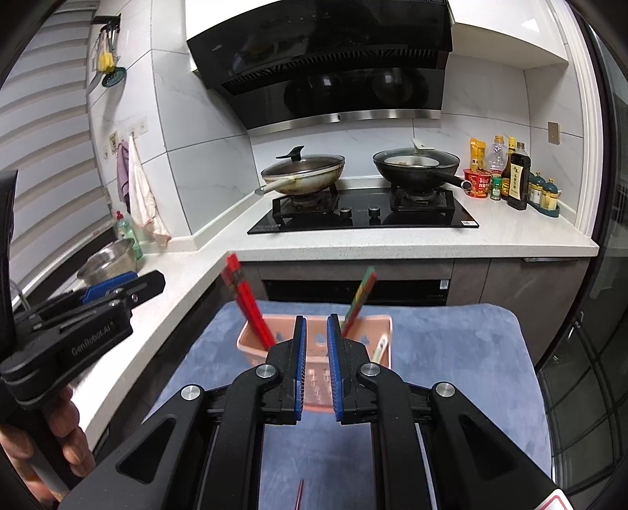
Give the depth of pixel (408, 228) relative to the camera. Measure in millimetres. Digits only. 669
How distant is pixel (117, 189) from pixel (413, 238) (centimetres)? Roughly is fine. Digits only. 111
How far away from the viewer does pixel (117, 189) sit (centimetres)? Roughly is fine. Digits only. 72
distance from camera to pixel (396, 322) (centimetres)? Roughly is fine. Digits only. 45
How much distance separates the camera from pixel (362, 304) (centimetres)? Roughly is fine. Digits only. 26
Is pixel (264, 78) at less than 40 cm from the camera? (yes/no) no
